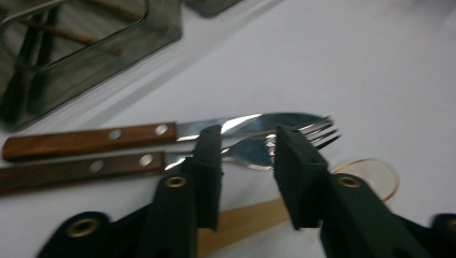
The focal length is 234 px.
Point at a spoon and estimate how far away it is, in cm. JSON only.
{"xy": [371, 172], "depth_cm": 15.0}
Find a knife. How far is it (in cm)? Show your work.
Pixel: (133, 132)
Opposite edges: (161, 123), (163, 143)
Size in the image = √((163 - 161)² + (143 - 123)²) = 20 px
True size ≈ 1.3 cm
Depth = focal length · true size / size in the image = 234 · 1.3 / 20 = 15.2 cm
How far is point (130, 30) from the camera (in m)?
0.165
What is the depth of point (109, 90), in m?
0.173
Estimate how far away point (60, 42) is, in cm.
19.4
